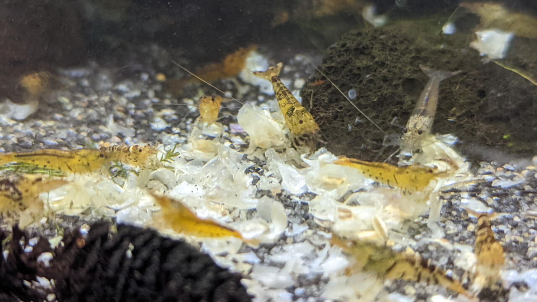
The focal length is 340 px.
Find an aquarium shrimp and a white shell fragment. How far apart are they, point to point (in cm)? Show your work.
Aquarium shrimp: at (396, 264), depth: about 5.2 cm
White shell fragment: at (492, 43), depth: about 6.7 cm
Difference across the image: about 4.6 cm
Depth difference = 6.7 - 5.2 = 1.5 cm
Straight-line distance = sqrt(difference across the image^2 + depth difference^2) = sqrt(4.6^2 + 1.5^2) = 4.8 cm
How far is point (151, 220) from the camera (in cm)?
5.7
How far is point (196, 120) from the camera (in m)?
0.078
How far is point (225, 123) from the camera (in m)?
0.078
